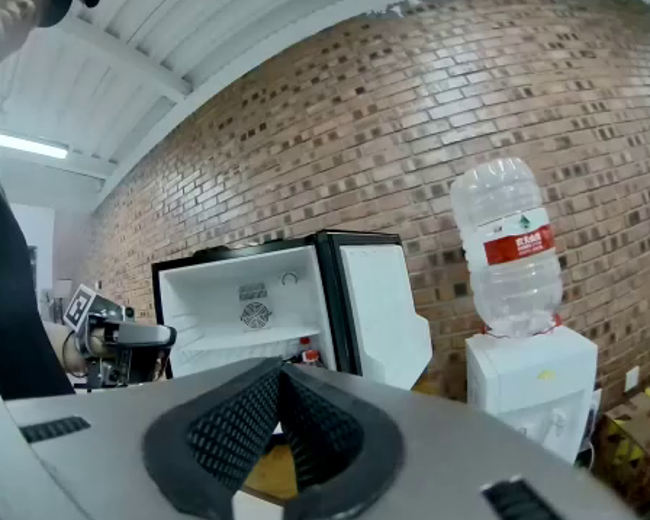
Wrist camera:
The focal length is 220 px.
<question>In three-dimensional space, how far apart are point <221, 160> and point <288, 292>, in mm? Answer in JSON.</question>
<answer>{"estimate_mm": 941}</answer>
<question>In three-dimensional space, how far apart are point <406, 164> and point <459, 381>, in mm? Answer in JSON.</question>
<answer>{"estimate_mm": 844}</answer>
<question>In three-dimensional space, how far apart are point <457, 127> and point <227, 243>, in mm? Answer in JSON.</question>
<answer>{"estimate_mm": 1189}</answer>
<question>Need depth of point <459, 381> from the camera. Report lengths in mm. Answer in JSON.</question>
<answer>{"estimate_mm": 732}</answer>
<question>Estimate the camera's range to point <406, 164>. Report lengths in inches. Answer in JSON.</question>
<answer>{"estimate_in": 31.8}</answer>
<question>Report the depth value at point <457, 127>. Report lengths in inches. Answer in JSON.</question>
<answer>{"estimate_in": 29.1}</answer>
